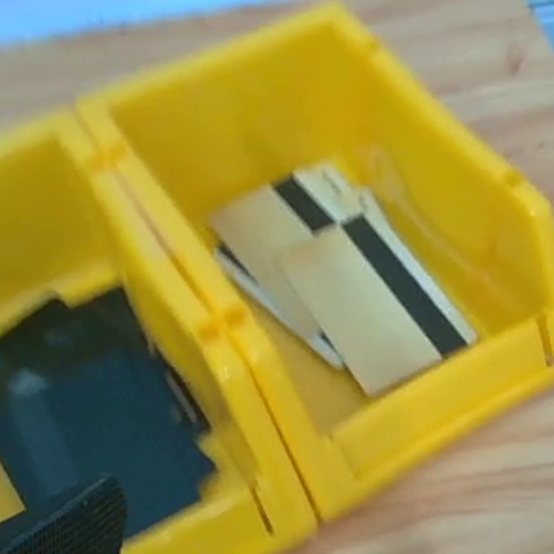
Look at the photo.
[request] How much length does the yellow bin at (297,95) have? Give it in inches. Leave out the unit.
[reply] 7.1
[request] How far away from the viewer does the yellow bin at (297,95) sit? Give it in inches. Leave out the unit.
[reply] 14.0
